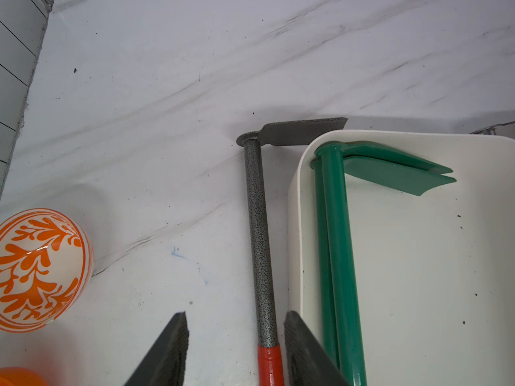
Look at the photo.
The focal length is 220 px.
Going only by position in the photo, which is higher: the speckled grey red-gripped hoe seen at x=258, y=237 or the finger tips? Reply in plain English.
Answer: In the photo, the speckled grey red-gripped hoe seen at x=258, y=237 appears higher than the finger tips.
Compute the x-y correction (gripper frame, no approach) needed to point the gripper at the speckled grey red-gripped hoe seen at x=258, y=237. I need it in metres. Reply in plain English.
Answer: In the gripper frame, pointing the fingers straight at the speckled grey red-gripped hoe seen at x=258, y=237 calls for a shift of 0.039 m to the right and 0.069 m down.
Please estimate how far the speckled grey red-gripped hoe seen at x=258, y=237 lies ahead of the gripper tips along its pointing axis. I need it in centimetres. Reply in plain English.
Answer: Measured along the approach axis, the fingertips are short of the speckled grey red-gripped hoe seen at x=258, y=237 by 14.8 cm.
